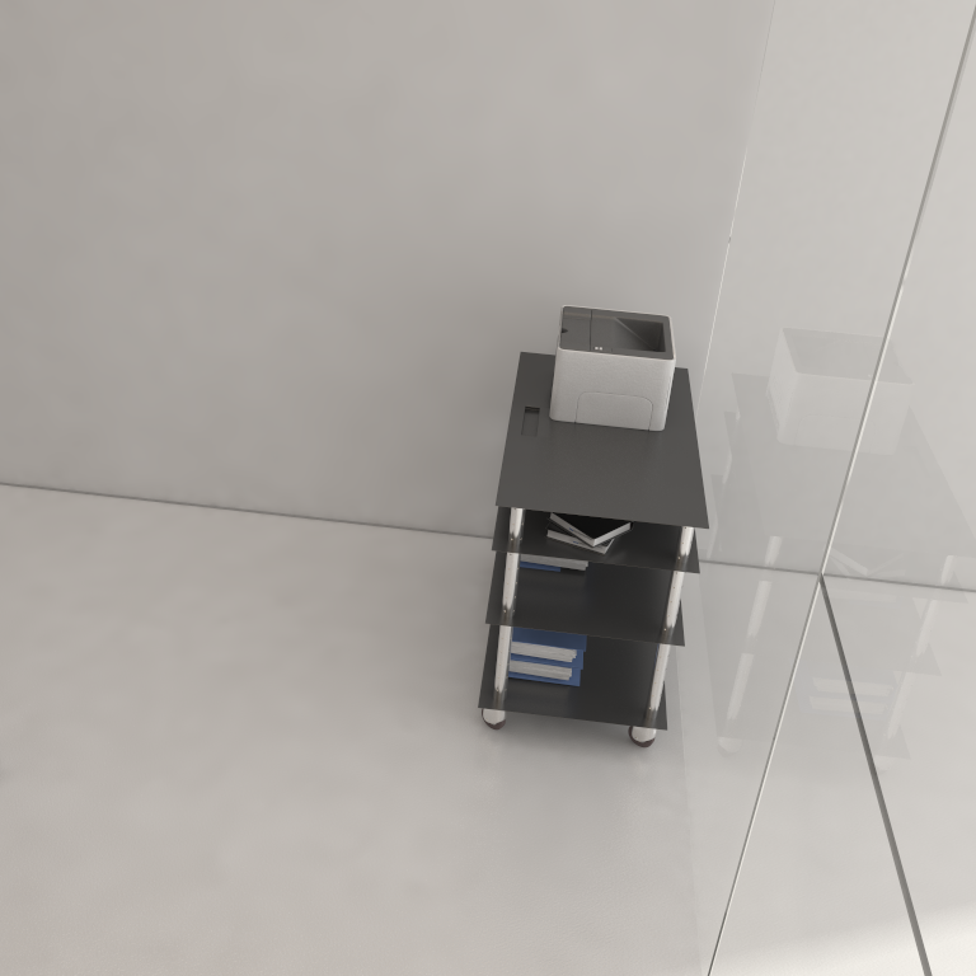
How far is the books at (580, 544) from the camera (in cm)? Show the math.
Edge pixels: (546, 535), (609, 548)
Real span ≈ 18.1 cm
Span in pixels = √((609 - 546)² + (548 - 535)²) = 64 px
Focal length ≈ 1130 px
Depth = focal length × real span / span in pixels = 1130 × 18.1 / 64 = 319.6 cm
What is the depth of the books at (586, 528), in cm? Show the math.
Edge pixels: (549, 519), (631, 527)
Real span ≈ 22.9 cm
Span in pixels = √((631 - 549)² + (527 - 519)²) = 82 px
Depth = focal length × real span / span in pixels = 1130 × 22.9 / 82 = 315.6 cm
